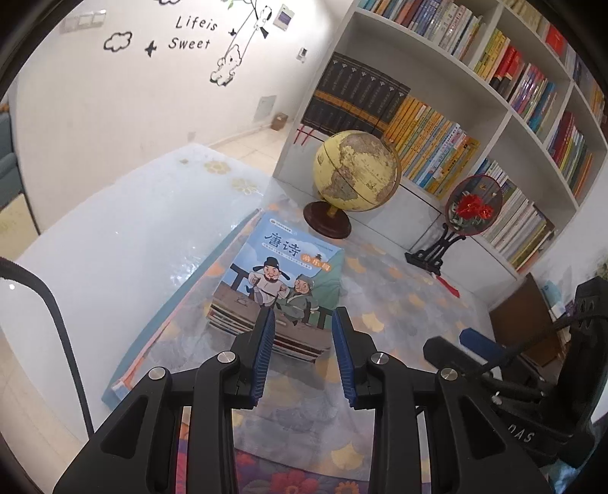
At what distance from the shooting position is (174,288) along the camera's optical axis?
333mm

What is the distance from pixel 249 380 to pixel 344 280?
42.5cm

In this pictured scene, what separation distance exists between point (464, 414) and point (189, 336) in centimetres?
32.4

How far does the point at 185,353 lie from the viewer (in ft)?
0.883

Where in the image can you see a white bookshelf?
(505, 110)

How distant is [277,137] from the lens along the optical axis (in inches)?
120.73

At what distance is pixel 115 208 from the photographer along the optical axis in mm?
379

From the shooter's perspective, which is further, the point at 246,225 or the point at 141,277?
the point at 246,225

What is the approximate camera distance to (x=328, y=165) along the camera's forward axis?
45.4 centimetres

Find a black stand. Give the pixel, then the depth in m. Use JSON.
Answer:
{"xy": [433, 254], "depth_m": 0.656}

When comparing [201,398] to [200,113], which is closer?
[201,398]

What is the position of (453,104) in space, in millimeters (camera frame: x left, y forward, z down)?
(-499, 526, -491)

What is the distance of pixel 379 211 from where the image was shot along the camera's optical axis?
666 mm

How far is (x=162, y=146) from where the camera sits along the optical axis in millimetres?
1407

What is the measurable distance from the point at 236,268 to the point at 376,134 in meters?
0.506

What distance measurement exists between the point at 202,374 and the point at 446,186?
75.6 centimetres

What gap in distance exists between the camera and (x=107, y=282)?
0.281 m

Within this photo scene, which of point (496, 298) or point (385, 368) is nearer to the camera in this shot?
point (385, 368)

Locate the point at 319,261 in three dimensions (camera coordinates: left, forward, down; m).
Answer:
(-0.032, 0.406, 0.013)

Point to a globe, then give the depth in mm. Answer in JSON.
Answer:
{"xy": [355, 173], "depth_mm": 434}
